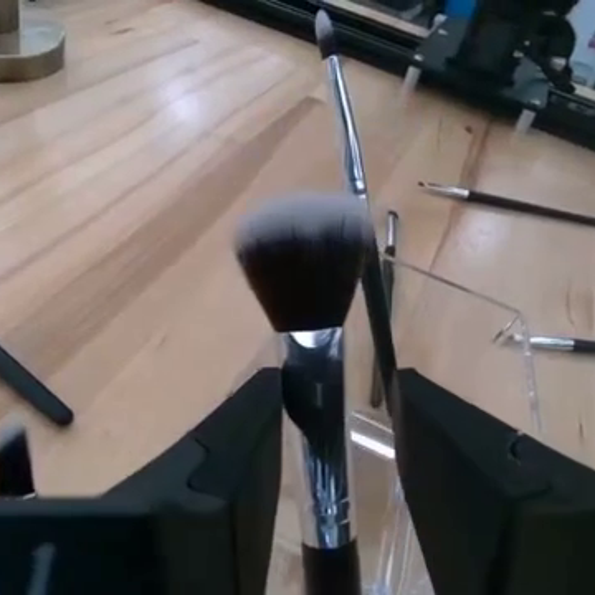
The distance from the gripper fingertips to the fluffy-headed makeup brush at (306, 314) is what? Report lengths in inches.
0.9

